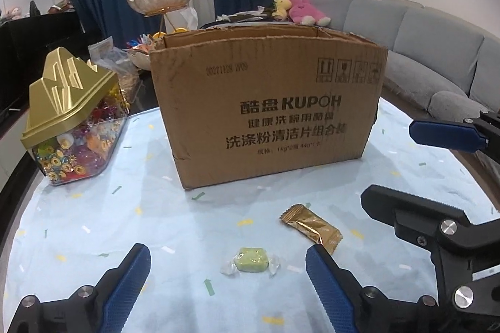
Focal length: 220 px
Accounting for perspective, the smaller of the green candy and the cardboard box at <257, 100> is the green candy.
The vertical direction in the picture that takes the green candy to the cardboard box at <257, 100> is up.
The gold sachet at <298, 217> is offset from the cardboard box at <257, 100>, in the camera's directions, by 3.9 centimetres to the right, 10.3 centimetres down and 1.7 centimetres forward.
